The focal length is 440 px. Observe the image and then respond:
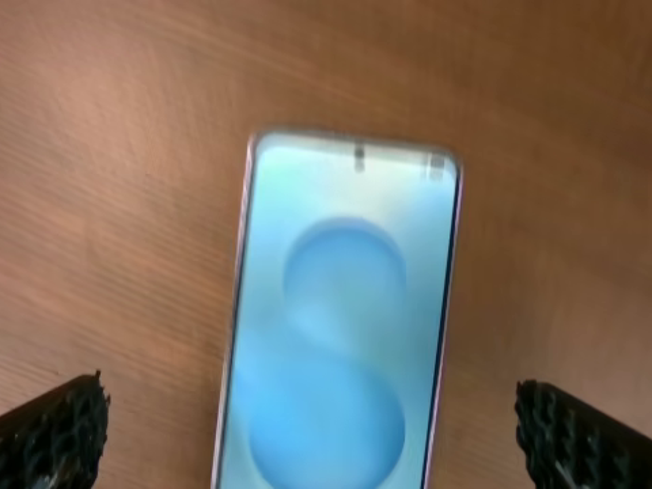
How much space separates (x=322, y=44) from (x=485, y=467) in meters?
0.16

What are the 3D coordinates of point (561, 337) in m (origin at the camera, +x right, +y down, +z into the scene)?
(0.087, 0.034, 0.162)

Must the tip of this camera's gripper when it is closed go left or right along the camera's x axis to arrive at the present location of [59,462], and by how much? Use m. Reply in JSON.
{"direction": "left", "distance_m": 0.047}

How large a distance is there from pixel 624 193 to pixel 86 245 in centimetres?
19.3

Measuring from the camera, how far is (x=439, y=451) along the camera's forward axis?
15.7 cm

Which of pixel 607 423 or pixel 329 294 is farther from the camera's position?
pixel 329 294

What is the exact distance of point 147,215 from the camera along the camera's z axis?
146 millimetres

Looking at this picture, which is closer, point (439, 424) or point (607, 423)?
point (607, 423)

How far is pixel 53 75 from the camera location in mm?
143

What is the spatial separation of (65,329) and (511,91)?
17.5 centimetres

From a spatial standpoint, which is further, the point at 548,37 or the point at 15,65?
the point at 548,37

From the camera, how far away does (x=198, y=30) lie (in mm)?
149

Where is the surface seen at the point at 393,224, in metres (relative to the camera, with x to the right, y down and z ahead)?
(0.022, -0.007, 0.147)

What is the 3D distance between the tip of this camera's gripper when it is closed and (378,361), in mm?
57

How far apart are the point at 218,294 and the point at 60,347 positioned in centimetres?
5.4

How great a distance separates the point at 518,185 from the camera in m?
0.16

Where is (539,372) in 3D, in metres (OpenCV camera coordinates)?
(0.078, 0.047, 0.161)

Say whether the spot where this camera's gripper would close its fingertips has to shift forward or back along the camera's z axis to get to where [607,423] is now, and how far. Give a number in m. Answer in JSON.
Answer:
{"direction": "back", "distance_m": 0.021}

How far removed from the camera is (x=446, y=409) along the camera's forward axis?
0.16 meters

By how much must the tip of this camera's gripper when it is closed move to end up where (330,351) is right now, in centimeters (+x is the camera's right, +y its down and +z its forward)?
(0.4, 0.1, 4.9)

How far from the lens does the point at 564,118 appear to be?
0.534ft

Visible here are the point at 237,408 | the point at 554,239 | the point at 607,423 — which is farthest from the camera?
the point at 554,239

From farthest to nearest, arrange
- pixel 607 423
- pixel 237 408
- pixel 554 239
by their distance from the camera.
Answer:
1. pixel 554 239
2. pixel 237 408
3. pixel 607 423

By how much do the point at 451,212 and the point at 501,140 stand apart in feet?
0.12

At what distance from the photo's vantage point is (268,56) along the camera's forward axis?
0.496ft

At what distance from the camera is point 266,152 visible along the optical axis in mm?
145

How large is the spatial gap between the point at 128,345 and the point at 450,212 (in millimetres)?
117
